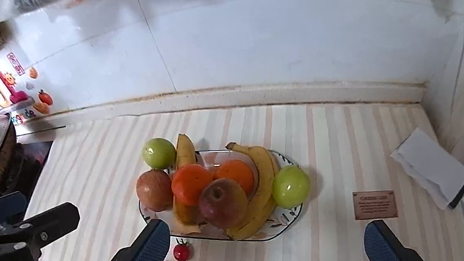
Q1. If air were blown at the brownish apple @ [154, 190] from the photo's middle outward, which way would the brownish apple @ [154, 190] be pushed, left or right?
A1. Left.

Q2. Assuming grippers parked at each side edge of the image and the closer one picks things up, will the left gripper pick up the small brown card @ [374, 204]?
A2. No.

Q3. Counting items across the picture from one side, which side, right or left, should you count from for the small brown card @ [374, 204] to be counted before the red apple @ [223, 203]?
A3. Right.

